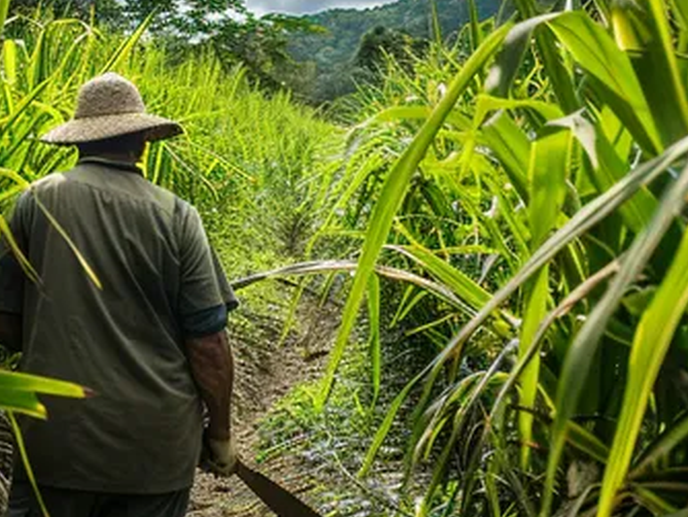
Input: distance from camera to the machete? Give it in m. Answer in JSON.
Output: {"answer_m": 3.75}
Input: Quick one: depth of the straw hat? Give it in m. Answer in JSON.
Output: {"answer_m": 3.72}
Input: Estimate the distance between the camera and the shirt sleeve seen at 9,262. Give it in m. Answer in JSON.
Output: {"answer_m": 3.55}
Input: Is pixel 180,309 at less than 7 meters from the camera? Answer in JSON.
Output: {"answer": true}
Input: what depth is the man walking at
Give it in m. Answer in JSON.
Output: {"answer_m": 3.49}
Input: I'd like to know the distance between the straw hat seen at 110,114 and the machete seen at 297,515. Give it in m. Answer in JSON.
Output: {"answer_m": 1.08}
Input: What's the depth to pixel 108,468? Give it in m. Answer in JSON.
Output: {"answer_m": 3.50}
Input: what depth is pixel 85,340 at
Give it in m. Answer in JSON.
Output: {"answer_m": 3.53}
